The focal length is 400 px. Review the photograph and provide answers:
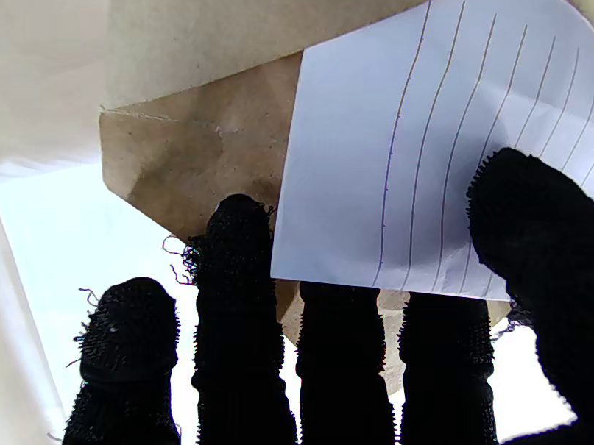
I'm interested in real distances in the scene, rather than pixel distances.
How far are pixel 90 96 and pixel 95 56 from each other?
38 millimetres

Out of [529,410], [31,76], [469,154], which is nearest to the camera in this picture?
[469,154]

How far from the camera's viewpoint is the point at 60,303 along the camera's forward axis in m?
0.44

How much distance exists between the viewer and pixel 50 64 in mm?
393

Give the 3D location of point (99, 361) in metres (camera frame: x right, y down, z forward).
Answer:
(-0.045, 0.032, 0.095)

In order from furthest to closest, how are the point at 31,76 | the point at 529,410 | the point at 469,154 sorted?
the point at 529,410 > the point at 31,76 > the point at 469,154

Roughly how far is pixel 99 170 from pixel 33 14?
145mm

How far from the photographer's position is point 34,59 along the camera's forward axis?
1.276ft

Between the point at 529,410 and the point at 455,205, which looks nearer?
the point at 455,205

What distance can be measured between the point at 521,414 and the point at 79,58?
2.949 ft

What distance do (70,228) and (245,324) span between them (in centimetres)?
38.2

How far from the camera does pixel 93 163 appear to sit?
1.370 feet

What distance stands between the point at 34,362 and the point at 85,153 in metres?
0.23

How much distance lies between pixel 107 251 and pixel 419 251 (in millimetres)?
406

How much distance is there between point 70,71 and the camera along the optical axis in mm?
399

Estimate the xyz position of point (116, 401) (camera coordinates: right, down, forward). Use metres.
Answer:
(-0.043, 0.043, 0.099)

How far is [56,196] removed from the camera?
0.41 meters

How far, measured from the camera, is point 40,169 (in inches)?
15.96

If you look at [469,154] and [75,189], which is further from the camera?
[75,189]

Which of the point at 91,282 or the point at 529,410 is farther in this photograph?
the point at 529,410

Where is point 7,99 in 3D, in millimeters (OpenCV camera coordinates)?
(-260, -111, 387)

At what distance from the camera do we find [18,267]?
1.381ft

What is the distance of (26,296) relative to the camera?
1.404 feet
